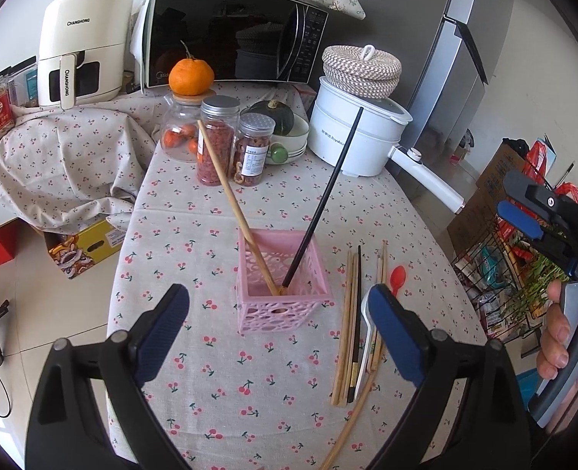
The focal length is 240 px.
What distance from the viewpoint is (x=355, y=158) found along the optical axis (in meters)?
0.48

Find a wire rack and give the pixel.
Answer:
[509,272]

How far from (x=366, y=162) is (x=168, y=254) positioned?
0.43 metres

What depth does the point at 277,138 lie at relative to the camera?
0.40 meters

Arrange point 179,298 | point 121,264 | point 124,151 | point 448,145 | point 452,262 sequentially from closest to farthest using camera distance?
point 179,298 < point 121,264 < point 124,151 < point 452,262 < point 448,145

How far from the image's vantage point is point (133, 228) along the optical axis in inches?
11.26

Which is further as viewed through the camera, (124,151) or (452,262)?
(452,262)

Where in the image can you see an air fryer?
[82, 47]

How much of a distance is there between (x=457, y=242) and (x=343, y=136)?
0.96 meters

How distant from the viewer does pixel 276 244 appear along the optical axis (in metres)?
0.24

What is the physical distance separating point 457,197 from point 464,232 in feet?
2.47

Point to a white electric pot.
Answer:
(360, 135)

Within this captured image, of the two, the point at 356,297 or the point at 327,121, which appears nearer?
the point at 356,297

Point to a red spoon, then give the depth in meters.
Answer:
(398, 278), 0.350 meters

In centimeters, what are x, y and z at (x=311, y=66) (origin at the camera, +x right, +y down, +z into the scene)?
(7.1, -47.8, 54.2)

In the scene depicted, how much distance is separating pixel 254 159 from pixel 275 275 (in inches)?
7.67

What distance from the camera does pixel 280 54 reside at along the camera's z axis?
1.537ft

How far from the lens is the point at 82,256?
0.45 m

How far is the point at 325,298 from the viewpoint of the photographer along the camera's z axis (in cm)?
19.1

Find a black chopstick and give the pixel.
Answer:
(326, 196)

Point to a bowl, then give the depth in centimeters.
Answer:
[295,139], 42.0 centimeters

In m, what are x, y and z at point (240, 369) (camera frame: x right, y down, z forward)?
(-0.050, 0.146, 0.219)

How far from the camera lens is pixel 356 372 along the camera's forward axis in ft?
0.78
